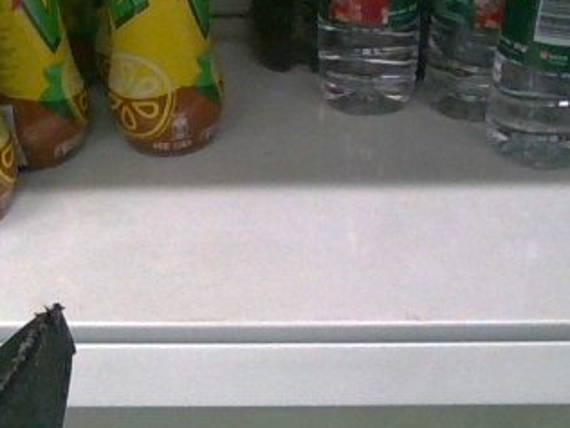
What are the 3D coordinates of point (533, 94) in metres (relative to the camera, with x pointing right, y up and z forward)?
(0.132, 0.063, 0.379)

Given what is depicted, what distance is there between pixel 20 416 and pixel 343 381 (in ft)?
0.76

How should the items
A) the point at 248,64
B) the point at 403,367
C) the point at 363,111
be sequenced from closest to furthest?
the point at 403,367
the point at 363,111
the point at 248,64

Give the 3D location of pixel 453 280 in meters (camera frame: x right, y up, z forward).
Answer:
(0.075, -0.030, 0.325)

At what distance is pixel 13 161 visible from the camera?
0.36 meters

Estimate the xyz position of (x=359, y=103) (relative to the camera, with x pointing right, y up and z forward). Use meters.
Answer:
(0.047, 0.070, 0.458)

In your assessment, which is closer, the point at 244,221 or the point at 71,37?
the point at 244,221

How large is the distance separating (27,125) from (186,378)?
171 mm

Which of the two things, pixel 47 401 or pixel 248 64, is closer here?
pixel 47 401

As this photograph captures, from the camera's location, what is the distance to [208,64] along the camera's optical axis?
1.315 ft

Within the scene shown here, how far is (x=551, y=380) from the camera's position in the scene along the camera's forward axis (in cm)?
30.4

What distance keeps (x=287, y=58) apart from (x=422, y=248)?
0.719ft

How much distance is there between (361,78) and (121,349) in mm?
234

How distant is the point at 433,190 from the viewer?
0.39 m

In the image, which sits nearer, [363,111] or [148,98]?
[148,98]

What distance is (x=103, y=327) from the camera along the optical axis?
305mm

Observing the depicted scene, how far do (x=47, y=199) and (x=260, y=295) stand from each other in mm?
137

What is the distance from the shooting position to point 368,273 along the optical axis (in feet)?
1.09

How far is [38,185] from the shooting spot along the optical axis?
0.39m

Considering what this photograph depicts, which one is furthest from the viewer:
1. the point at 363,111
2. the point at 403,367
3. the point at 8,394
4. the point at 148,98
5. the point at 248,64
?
the point at 248,64

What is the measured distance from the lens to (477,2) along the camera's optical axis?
414mm

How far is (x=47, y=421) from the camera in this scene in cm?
9.3

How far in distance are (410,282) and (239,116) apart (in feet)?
0.61
